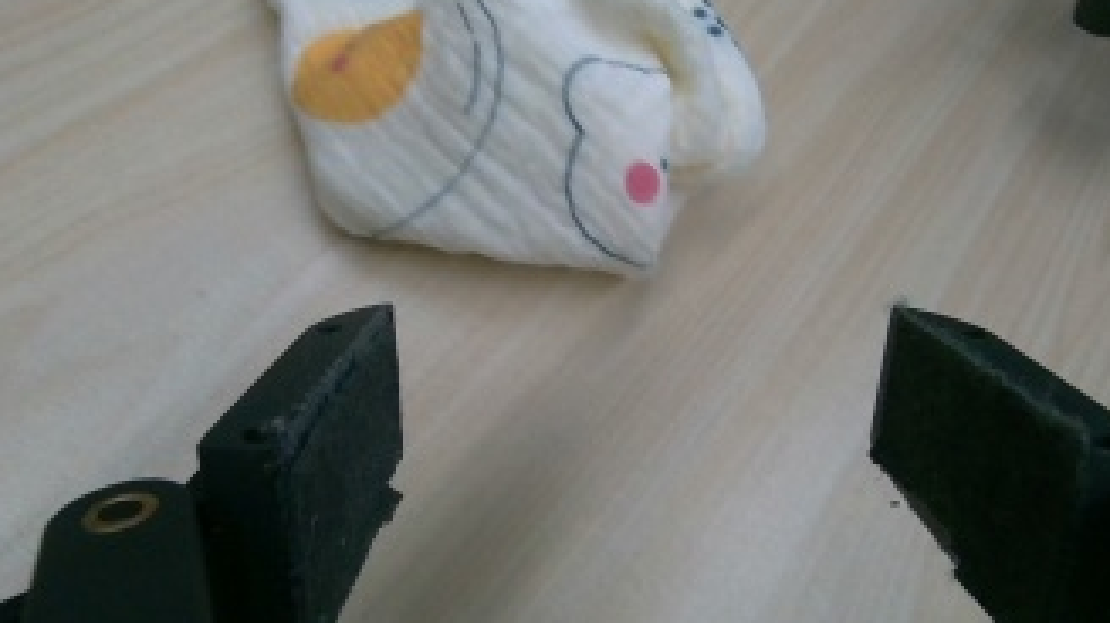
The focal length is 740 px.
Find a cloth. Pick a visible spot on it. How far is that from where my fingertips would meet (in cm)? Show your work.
Where the fingertips would meet: pixel (638, 357), depth ≈ 11.4 cm
Cloth: pixel (522, 89), depth ≈ 14.8 cm
Ahead = object depth − fingertip depth = 14.8 − 11.4 = 3.4 cm
Right of the fingertips ≈ -2.0 cm
Down from the fingertips ≈ -5.2 cm
Straight-line distance = √(ahead² + right² + down²) = √(3.4² + (-2.0)² + (-5.2)²) = 6.5 cm
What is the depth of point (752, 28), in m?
0.23
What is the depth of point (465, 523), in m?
0.15
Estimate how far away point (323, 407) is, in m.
0.08
